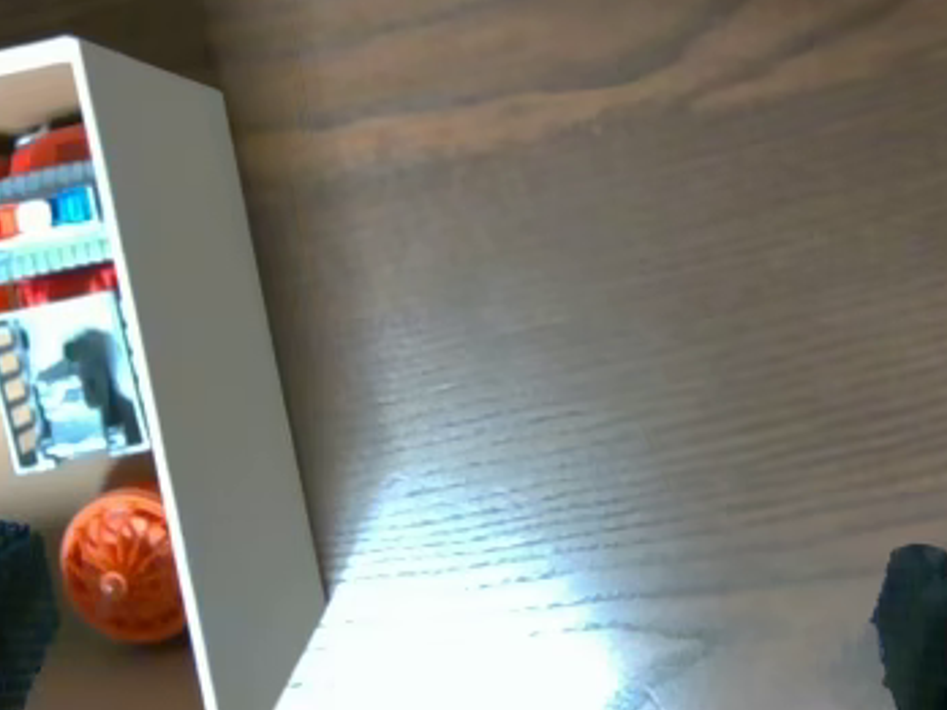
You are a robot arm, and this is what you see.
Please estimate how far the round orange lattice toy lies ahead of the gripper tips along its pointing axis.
0.148 m
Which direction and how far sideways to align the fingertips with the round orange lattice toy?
0.109 m to the left
